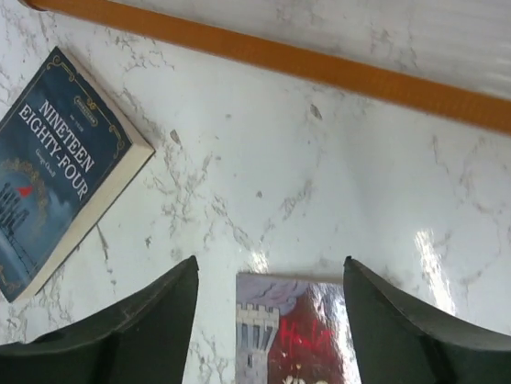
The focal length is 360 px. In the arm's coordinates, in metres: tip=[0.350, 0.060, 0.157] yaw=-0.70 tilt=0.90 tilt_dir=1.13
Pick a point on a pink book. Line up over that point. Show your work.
Pink book: pixel (294, 365)
Going straight down, the gripper lands at: (327, 241)
Offset right in the image ≈ -0.026 m
Offset up in the image ≈ -0.101 m
Image right, in the arm's axes = (cos(yaw), sin(yaw)) = (cos(-0.70), sin(-0.70)) = (0.765, -0.644)
Image up, in the arm's axes = (-sin(yaw), cos(yaw)) = (0.644, 0.765)
Move = offset right * image right + offset up * image up = -0.026 * (0.765, -0.644) + (-0.101) * (0.644, 0.765) = (-0.085, -0.061) m
New position = tip + move = (0.350, 0.060) + (-0.085, -0.061) = (0.265, -0.001) m
Length of the move = sqrt((-0.085)^2 + (-0.061)^2) = 0.105 m
Lined up already (within 0.02 m)? 0.105 >= 0.02, so no
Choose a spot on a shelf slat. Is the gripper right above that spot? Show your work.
Shelf slat: pixel (304, 61)
Going straight down, the gripper lands at: (327, 241)
Offset right in the image ≈ -0.012 m
Offset up in the image ≈ 0.135 m
Image right, in the arm's axes = (cos(yaw), sin(yaw)) = (cos(-0.70), sin(-0.70)) = (0.765, -0.644)
Image up, in the arm's axes = (-sin(yaw), cos(yaw)) = (0.644, 0.765)
Move = offset right * image right + offset up * image up = -0.012 * (0.765, -0.644) + 0.135 * (0.644, 0.765) = (0.078, 0.111) m
New position = tip + move = (0.350, 0.060) + (0.078, 0.111) = (0.428, 0.171) m
Length of the move = sqrt(0.078^2 + 0.111^2) = 0.136 m
Lined up (within 0.02 m)? 0.136 >= 0.02, so no
